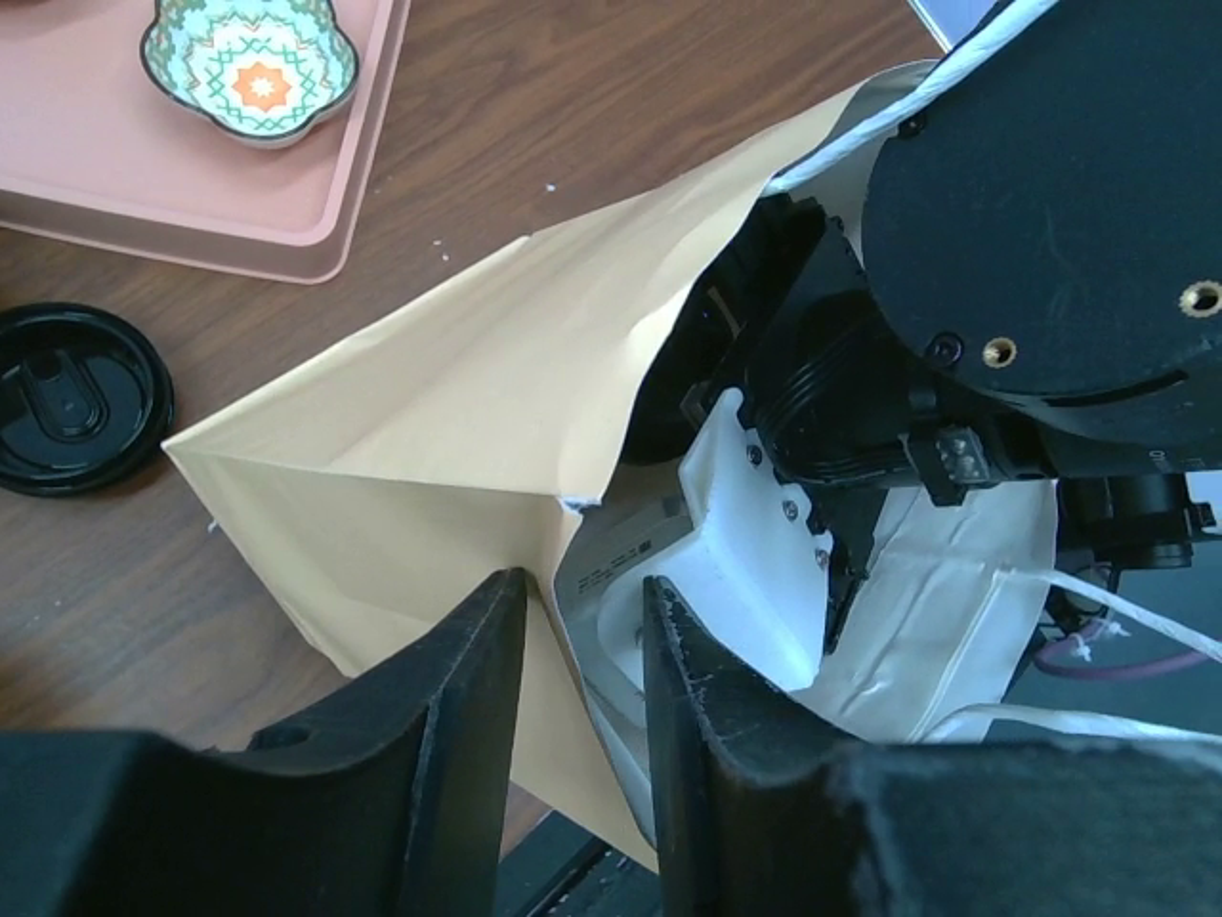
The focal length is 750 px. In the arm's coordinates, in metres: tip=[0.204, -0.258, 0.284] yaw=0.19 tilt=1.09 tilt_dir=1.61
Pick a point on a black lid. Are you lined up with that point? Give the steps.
Black lid: pixel (86, 392)
Where the gripper would land, going straight down: (457, 618)
Error right in the picture ≈ -0.182 m
Error up in the picture ≈ 0.103 m
Picture right, in the arm's axes = (cos(yaw), sin(yaw)) = (cos(0.19), sin(0.19)) = (0.982, 0.189)
Picture up, in the arm's axes = (-sin(yaw), cos(yaw)) = (-0.189, 0.982)
Move = error right × picture right + error up × picture up = -0.182 × (0.982, 0.189) + 0.103 × (-0.189, 0.982) = (-0.198, 0.067) m
Target = tip + move = (0.204, -0.258) + (-0.198, 0.067) = (0.006, -0.191) m
Length of the move = √((-0.198)² + 0.067²) = 0.209 m
Lined up (within 0.02 m)? 0.209 ≥ 0.02, so no
